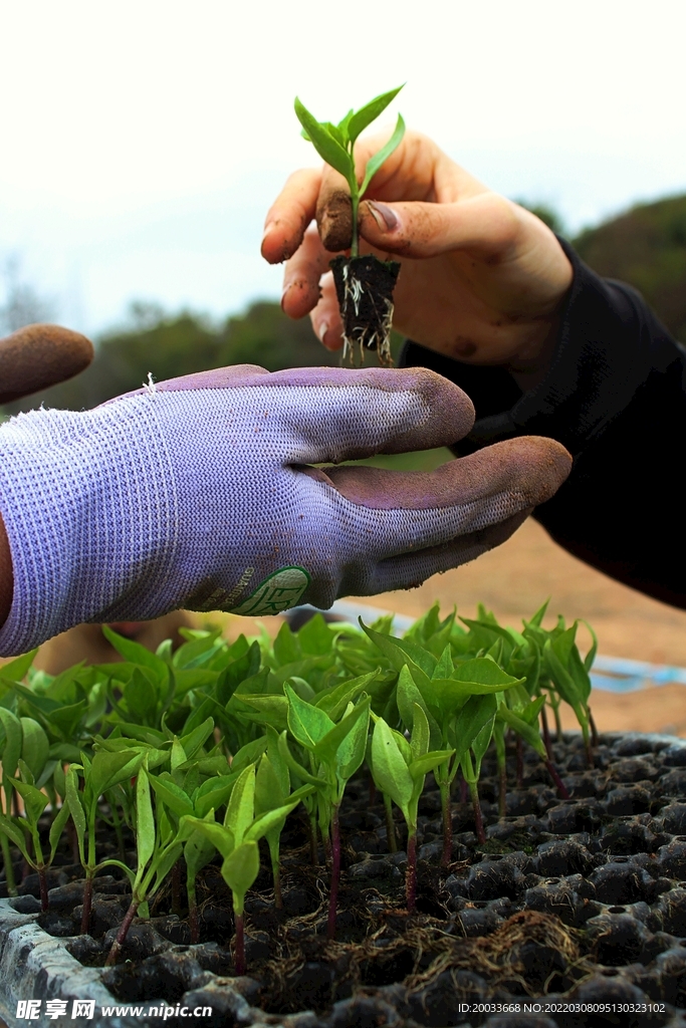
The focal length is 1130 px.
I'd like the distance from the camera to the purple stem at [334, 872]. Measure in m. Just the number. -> 0.404
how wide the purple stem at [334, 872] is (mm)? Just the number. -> 3
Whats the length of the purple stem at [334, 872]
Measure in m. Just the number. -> 0.048
